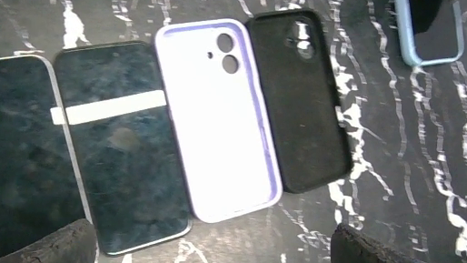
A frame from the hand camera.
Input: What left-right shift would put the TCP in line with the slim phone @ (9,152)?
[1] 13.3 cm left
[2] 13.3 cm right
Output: 1
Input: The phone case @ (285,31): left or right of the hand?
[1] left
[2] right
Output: 2
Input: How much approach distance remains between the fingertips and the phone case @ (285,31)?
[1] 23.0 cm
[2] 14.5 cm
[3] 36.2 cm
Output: 1
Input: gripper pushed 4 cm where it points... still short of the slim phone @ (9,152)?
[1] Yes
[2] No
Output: 1
